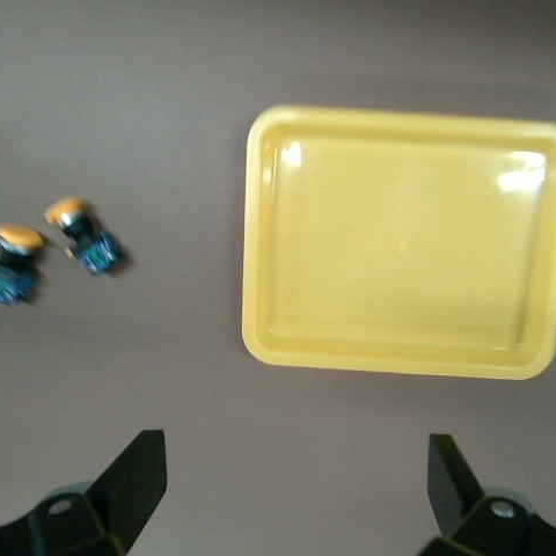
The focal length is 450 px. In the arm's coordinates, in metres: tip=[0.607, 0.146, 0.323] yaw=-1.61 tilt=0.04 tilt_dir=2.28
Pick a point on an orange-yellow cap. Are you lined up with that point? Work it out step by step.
Orange-yellow cap: at (71, 205)
Going straight down, the gripper lands at: (327, 289)
Error right in the picture: about -0.266 m
Error up in the picture: about 0.095 m
Picture right, in the arm's axes = (cos(yaw), sin(yaw)) = (cos(-1.61), sin(-1.61)) = (-0.039, -0.999)
Picture up, in the arm's axes = (-sin(yaw), cos(yaw)) = (0.999, -0.039)
Move = error right * picture right + error up * picture up = -0.266 * (-0.039, -0.999) + 0.095 * (0.999, -0.039) = (0.105, 0.262) m
Goal = tip + move = (0.607, 0.146) + (0.105, 0.262) = (0.712, 0.408) m
Length of the move = sqrt(0.105^2 + 0.262^2) = 0.282 m
Lined up (within 0.02 m)? 0.282 >= 0.02, so no
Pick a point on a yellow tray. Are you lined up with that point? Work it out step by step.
Yellow tray: at (409, 236)
Going straight down, the gripper lands at: (327, 289)
Error right in the picture: about 0.090 m
Error up in the picture: about 0.058 m
Picture right, in the arm's axes = (cos(yaw), sin(yaw)) = (cos(-1.61), sin(-1.61)) = (-0.039, -0.999)
Picture up, in the arm's axes = (-sin(yaw), cos(yaw)) = (0.999, -0.039)
Move = error right * picture right + error up * picture up = 0.090 * (-0.039, -0.999) + 0.058 * (0.999, -0.039) = (0.054, -0.092) m
Goal = tip + move = (0.607, 0.146) + (0.054, -0.092) = (0.661, 0.054) m
Length of the move = sqrt(0.054^2 + (-0.092)^2) = 0.107 m
Lined up (within 0.02 m)? 0.107 >= 0.02, so no
